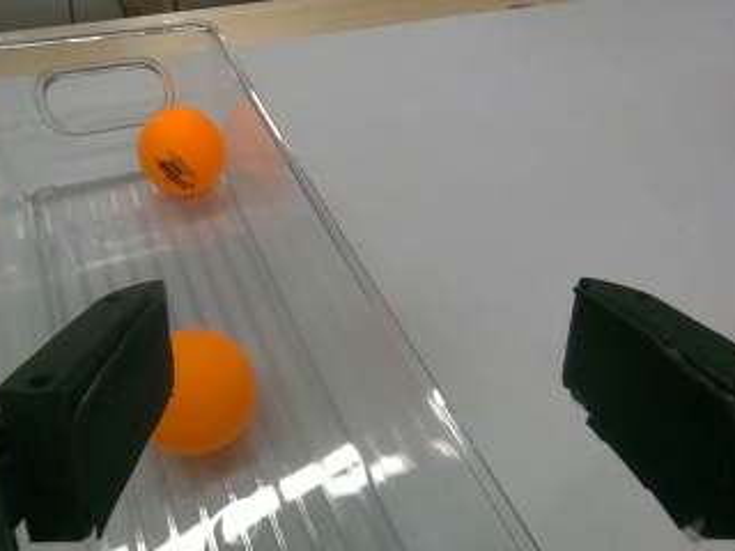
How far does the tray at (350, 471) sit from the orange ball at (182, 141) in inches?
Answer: approx. 6 inches
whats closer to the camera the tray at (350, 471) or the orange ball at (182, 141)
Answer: the tray
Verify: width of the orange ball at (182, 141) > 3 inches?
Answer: no
